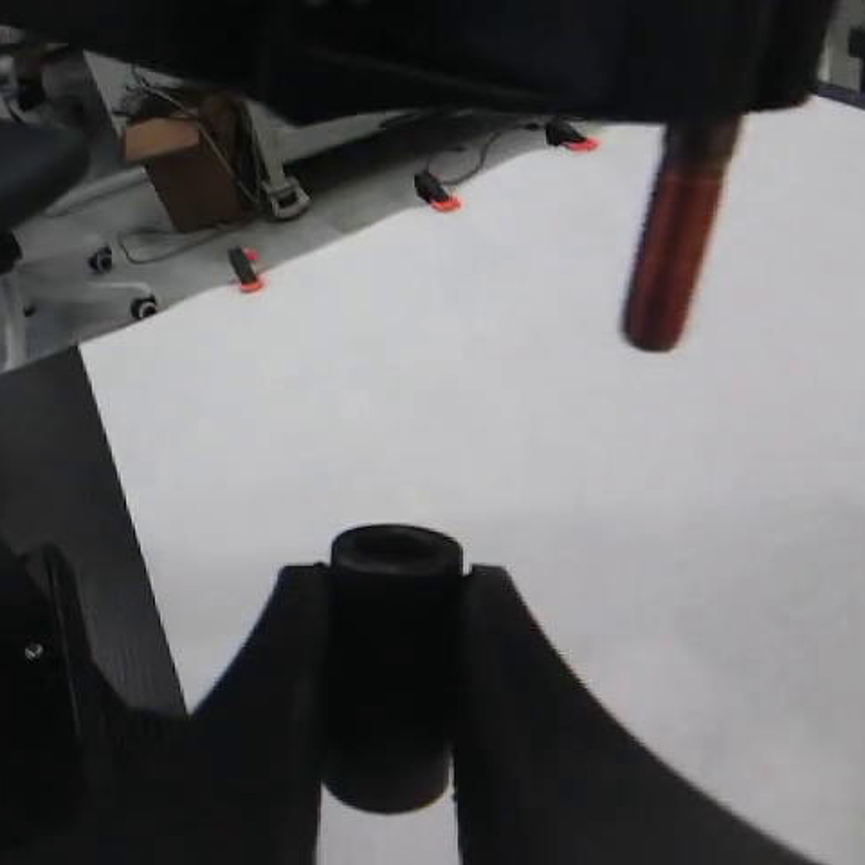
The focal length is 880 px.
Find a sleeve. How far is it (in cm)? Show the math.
Pixel: (393, 678)
Edge pixels: (387, 814), (399, 526)
Size in the image = √((399 - 387)² + (814 - 526)²) = 288 px
True size ≈ 3.4 cm
Distance = focal length · true size / size in the image = 880 · 3.4 / 288 = 10.4 cm
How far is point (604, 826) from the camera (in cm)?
6.5
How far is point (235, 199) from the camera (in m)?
2.23
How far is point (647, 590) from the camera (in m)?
0.37
